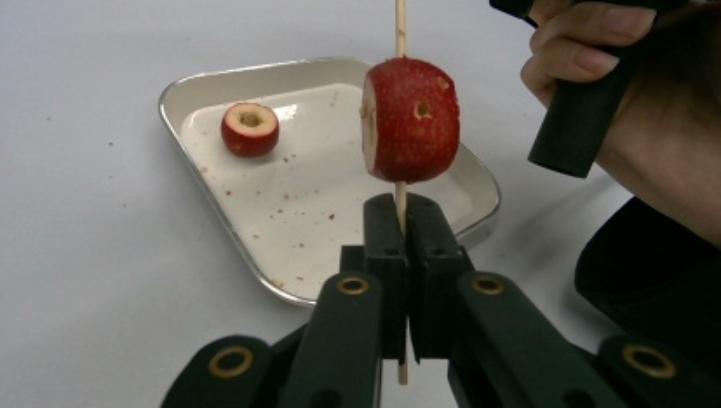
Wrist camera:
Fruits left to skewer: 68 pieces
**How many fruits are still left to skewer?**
68 pieces

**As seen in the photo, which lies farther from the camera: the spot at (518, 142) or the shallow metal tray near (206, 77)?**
the spot at (518, 142)

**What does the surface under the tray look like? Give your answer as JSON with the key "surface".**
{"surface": "plain, smooth and pale grey or white"}

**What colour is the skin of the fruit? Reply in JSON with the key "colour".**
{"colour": "red"}

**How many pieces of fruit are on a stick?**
One piece of fruit is on a stick.

